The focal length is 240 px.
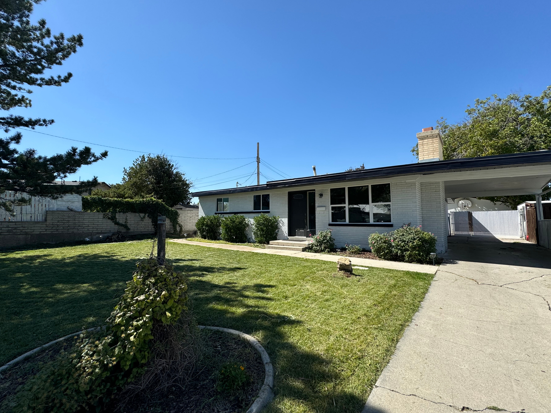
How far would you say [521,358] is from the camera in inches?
105

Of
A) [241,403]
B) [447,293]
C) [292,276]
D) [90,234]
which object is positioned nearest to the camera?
[241,403]

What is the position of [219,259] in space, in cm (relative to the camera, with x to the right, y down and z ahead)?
(-187, 176, 800)

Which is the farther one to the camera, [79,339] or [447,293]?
[447,293]

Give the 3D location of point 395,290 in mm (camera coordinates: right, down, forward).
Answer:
(2262, 1597, 4764)

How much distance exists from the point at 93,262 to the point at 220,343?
6550 millimetres

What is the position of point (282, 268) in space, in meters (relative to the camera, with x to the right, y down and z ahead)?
(0.18, 1.68, 6.67)

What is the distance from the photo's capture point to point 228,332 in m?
2.97

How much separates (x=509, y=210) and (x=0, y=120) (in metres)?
31.4

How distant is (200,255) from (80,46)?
792 centimetres

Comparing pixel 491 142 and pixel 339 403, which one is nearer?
pixel 339 403

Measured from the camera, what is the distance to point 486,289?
500cm

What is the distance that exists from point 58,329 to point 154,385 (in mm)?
1971

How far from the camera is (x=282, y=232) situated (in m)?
12.1

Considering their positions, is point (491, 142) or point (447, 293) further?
point (491, 142)

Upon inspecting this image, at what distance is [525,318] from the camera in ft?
12.0

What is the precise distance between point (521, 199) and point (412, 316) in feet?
83.5

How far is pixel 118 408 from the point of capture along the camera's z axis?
6.08 feet

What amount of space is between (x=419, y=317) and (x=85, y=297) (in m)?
5.46

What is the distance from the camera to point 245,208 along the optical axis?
14.1 metres

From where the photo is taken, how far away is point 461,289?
4.98m

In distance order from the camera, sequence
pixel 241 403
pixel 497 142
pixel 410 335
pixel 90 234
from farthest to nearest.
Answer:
pixel 497 142 → pixel 90 234 → pixel 410 335 → pixel 241 403

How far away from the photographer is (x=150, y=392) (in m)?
1.99
